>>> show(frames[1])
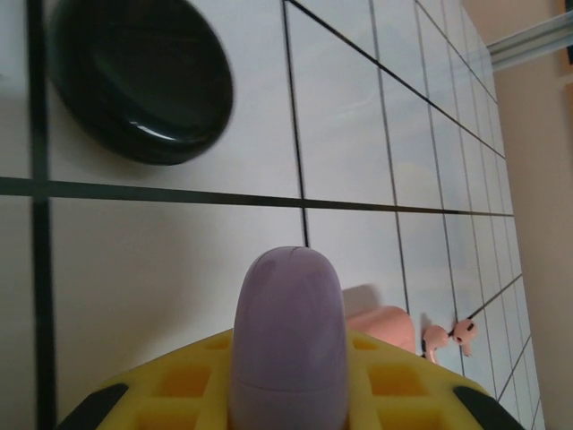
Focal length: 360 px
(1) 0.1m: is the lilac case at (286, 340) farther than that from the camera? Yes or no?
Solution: no
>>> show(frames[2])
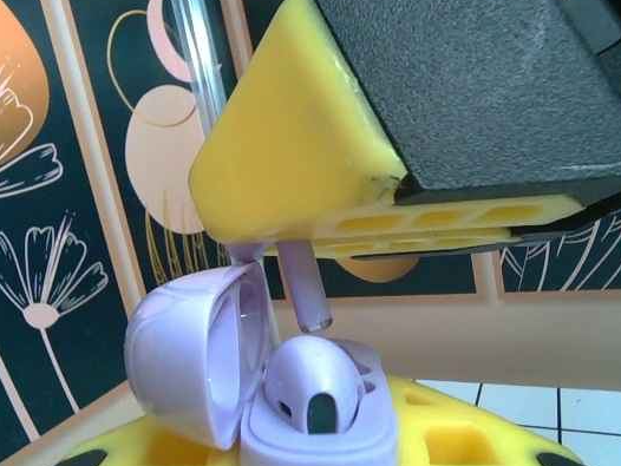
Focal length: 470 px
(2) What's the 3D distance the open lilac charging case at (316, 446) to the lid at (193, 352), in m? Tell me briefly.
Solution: Roughly 0.022m.
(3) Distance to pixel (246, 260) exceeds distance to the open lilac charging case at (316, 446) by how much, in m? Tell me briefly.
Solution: My estimate is 0.027m.
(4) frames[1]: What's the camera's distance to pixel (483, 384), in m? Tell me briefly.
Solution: Pixel (483, 384) sits about 0.335m away.
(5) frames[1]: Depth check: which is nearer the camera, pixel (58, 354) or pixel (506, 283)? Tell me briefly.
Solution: The closer one is pixel (58, 354).
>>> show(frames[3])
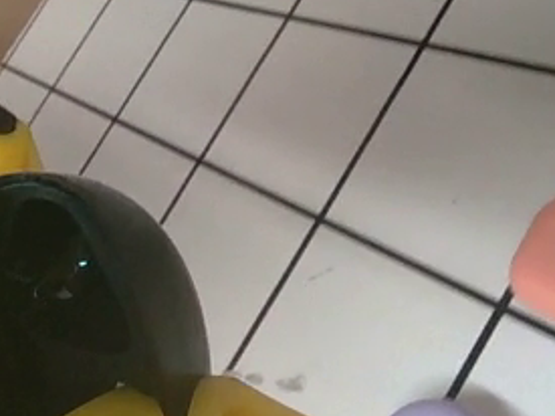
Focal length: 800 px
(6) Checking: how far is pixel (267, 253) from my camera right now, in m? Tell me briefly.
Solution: The camera is 0.401m from pixel (267, 253).
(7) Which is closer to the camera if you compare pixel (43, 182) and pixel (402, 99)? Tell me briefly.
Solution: Pixel (43, 182) is closest.
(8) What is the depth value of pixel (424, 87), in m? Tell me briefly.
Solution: It's roughly 0.388m from the lens.
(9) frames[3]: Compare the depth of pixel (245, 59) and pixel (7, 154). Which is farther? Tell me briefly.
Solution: Pixel (245, 59) is farther.
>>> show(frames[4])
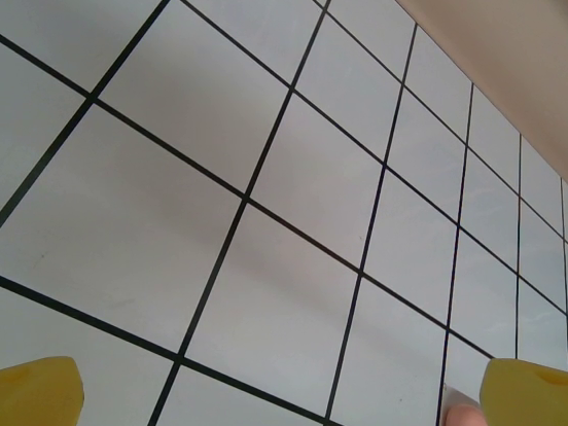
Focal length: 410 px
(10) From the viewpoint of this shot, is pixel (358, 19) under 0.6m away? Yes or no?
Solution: yes
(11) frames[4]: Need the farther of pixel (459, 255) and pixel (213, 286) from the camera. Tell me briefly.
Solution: Pixel (459, 255) lies farther out.
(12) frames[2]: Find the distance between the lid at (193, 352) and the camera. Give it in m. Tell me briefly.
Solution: 0.069m, roughly.
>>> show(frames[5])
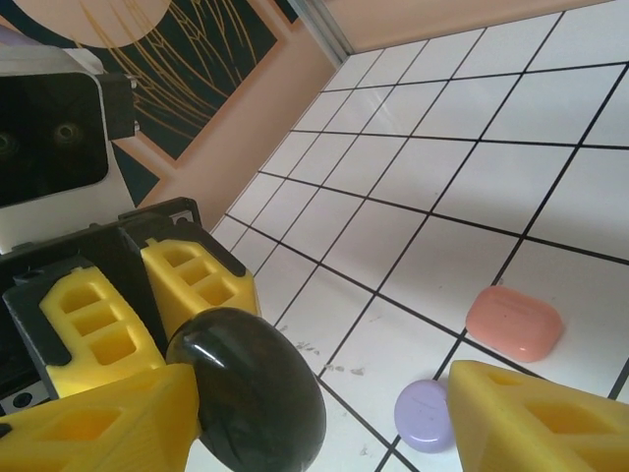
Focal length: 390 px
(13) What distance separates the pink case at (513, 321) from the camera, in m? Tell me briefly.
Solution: 0.269m, roughly.
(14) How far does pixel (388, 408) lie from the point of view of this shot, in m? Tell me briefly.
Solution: Looks like 0.311m.
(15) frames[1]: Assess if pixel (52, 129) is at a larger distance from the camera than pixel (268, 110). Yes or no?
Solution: no
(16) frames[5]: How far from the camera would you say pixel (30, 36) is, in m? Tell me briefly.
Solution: Pixel (30, 36) sits about 0.555m away.
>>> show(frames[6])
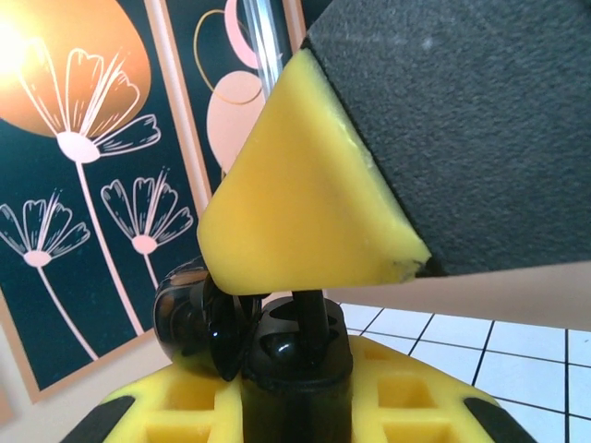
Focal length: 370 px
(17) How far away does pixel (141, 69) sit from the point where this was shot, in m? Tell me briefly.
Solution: I'd estimate 0.592m.
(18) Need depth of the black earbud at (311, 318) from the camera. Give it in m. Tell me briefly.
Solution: That's 0.072m.
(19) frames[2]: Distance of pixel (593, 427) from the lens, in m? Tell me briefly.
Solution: Pixel (593, 427) sits about 0.538m away.
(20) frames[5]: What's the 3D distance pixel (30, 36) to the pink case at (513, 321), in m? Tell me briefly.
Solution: Just about 0.711m.
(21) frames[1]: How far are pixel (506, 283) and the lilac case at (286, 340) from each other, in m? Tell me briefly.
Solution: Roughly 0.530m in a straight line.
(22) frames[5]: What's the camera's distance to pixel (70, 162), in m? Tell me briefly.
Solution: Pixel (70, 162) sits about 0.128m away.
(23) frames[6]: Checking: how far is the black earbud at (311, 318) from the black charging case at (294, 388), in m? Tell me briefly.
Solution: Straight line: 0.016m.
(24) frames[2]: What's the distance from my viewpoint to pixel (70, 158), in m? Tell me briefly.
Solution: About 0.613m from the camera.
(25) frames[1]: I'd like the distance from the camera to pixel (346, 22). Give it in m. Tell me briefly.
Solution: Around 0.213m.
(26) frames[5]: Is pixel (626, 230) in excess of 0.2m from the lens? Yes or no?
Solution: yes
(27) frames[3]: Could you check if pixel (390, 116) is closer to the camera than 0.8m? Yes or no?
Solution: yes
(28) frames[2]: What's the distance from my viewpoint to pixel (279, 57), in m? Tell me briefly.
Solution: 0.068m from the camera.
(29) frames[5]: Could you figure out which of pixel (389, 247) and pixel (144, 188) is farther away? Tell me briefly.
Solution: Probably pixel (144, 188).
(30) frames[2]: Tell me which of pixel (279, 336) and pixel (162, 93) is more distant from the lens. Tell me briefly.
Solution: Pixel (279, 336).
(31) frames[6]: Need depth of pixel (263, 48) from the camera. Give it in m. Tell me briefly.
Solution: That's 0.799m.
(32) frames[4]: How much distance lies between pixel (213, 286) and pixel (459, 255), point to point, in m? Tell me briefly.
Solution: Best guess: 0.241m.
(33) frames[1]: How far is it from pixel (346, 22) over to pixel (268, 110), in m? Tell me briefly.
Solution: roughly 0.108m
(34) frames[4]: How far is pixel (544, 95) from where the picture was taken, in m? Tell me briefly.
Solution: I'd say 0.498m.
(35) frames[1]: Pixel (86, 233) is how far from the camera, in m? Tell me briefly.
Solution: Somewhere near 0.088m.
